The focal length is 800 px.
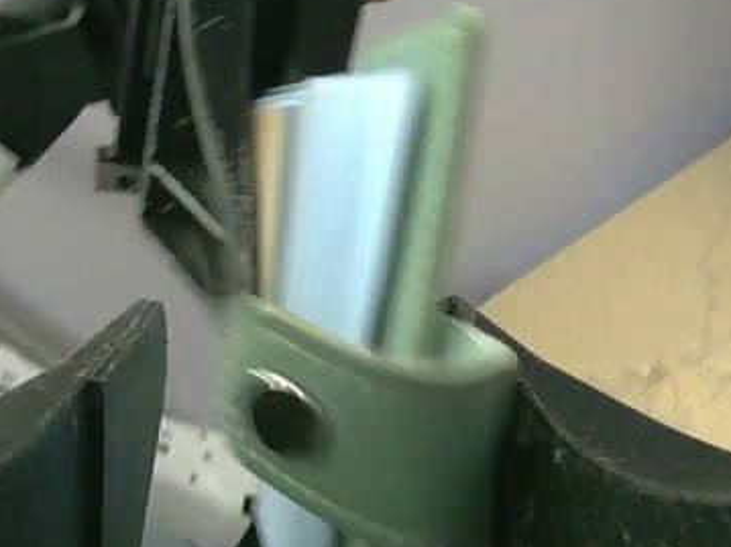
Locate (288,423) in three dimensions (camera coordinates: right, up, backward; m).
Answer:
(-0.010, -0.020, -0.106)

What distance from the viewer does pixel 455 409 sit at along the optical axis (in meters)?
0.099

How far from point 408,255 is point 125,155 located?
6.87 inches

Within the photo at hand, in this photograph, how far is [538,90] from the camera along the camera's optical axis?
67.9 centimetres

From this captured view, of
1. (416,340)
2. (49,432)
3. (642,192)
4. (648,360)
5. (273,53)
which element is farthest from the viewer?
(642,192)

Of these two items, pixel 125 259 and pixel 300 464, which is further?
pixel 125 259

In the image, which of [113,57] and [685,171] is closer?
[113,57]

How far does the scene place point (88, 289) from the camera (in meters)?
0.789

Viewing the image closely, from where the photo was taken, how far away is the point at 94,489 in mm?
91

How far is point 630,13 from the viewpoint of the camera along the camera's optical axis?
2.105 ft

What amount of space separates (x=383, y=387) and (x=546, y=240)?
0.688 meters

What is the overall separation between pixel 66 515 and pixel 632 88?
2.214 feet

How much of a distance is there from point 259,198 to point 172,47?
0.187ft

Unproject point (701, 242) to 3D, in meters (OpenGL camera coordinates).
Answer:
(0.251, 0.024, -0.619)

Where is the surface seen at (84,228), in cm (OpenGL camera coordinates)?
(-26.9, 4.3, -74.5)

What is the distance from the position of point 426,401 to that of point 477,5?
589 mm

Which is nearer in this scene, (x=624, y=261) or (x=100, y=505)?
(x=100, y=505)

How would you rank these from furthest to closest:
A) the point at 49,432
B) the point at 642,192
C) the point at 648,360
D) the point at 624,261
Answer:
the point at 642,192
the point at 624,261
the point at 648,360
the point at 49,432

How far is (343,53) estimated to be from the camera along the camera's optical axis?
23.3 centimetres

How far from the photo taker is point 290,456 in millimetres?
107

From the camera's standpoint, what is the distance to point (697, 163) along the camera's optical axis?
0.678m

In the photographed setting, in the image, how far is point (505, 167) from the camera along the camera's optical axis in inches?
28.39

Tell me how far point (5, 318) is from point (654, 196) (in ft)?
2.047
